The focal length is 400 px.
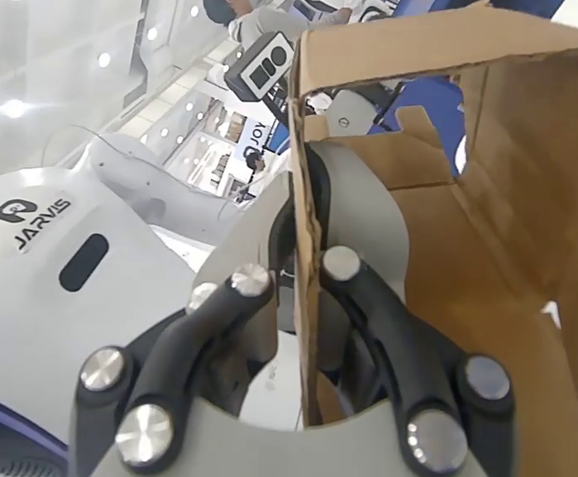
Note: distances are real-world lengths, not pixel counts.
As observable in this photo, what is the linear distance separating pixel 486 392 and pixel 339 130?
0.871 feet

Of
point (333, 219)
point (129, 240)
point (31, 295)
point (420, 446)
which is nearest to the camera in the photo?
point (420, 446)

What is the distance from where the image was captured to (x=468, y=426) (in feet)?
0.22

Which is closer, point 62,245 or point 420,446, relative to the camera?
point 420,446

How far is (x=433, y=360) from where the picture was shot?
0.239 feet

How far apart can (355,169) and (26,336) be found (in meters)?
0.32

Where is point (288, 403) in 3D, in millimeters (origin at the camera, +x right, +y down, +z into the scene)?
(3, 169, 443)

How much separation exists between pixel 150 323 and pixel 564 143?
36.8cm

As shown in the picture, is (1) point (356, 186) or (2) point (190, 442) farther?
(1) point (356, 186)

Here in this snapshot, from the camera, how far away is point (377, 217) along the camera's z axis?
101 millimetres

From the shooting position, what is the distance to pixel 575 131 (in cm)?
11.6

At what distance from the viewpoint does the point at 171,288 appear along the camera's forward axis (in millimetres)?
431

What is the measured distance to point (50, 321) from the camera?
1.086ft

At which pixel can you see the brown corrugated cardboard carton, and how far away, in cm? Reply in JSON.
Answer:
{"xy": [527, 150], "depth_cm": 14.4}

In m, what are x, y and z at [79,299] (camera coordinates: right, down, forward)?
(-0.181, 0.054, 0.355)

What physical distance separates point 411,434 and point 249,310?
0.04 meters

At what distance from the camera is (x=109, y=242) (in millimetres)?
399

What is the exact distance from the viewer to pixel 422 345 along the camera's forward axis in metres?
0.07
